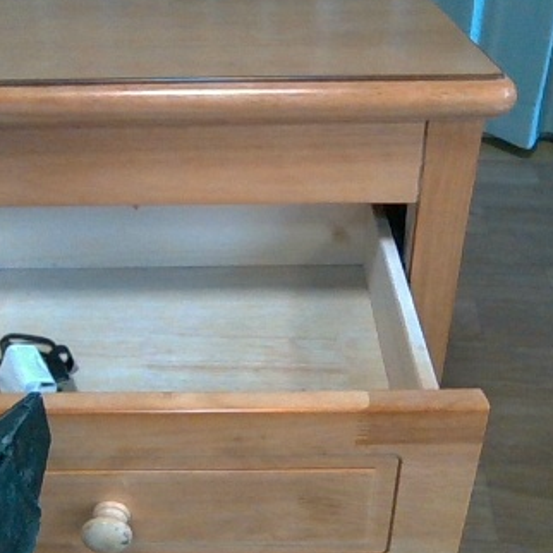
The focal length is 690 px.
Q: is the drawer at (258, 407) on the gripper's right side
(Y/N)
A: N.
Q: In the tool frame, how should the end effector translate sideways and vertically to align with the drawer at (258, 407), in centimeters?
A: 1.1 to the left and 14.8 down
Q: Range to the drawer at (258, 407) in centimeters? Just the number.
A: 31.4
